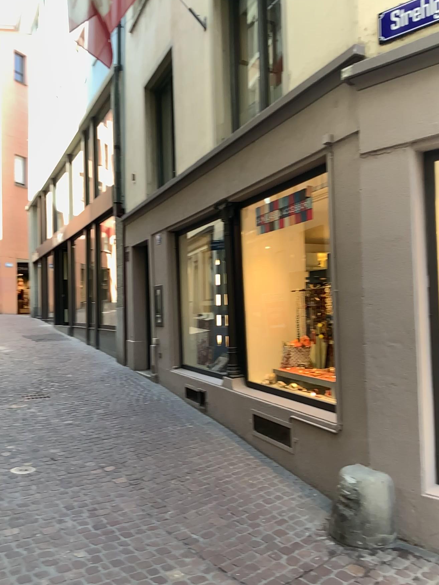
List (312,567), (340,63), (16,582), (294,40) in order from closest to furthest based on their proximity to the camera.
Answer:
1. (16,582)
2. (312,567)
3. (340,63)
4. (294,40)

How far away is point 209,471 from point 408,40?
373cm

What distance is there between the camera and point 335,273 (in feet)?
13.2

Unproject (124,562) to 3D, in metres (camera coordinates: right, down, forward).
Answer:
(-0.58, 1.66, 3.27)

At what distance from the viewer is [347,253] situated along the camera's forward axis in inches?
152

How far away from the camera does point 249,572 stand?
3192 millimetres

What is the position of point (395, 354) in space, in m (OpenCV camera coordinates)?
(1.18, 0.41, 3.58)

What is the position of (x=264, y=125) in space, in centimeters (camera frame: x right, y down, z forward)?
(42, -154, 495)

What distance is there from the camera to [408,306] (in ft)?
11.5

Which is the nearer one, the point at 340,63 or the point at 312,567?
the point at 312,567

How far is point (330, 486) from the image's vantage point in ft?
13.4

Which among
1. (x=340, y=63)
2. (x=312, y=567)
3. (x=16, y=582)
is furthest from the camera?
(x=340, y=63)

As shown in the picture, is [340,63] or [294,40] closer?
[340,63]

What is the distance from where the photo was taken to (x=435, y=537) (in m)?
3.39

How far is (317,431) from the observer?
4.35m

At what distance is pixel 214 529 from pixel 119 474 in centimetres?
133

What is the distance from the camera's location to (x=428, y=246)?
3450 millimetres

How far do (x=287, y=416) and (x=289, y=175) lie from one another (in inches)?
86.0

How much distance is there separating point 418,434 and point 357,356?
66 centimetres

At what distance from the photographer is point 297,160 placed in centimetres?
454

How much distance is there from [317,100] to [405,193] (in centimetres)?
122

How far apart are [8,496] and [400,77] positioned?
4184 mm
